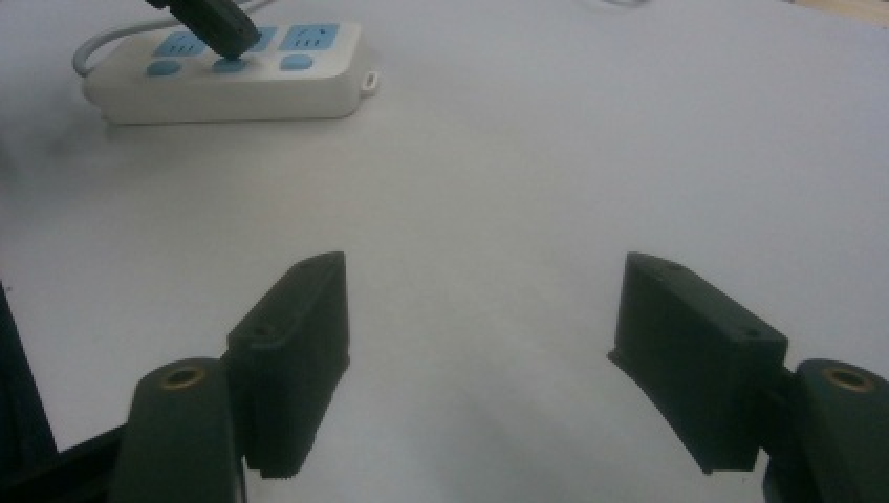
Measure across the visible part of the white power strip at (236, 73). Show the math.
True span ≈ 16.8 cm
Endpoints: (86, 78), (369, 69)
Span in the image = √((369 - 86)² + (78 - 69)²) = 283 px
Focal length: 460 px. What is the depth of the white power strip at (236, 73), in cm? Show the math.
Depth = focal length · true span / span in the image = 460 · 16.8 / 283 = 27.3 cm
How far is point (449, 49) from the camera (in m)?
0.315
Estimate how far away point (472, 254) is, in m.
0.205
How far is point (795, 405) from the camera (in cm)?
6.4
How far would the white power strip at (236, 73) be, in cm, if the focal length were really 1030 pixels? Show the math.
Depth = focal length · true span / span in the image = 1030 · 16.8 / 283 = 61.1 cm
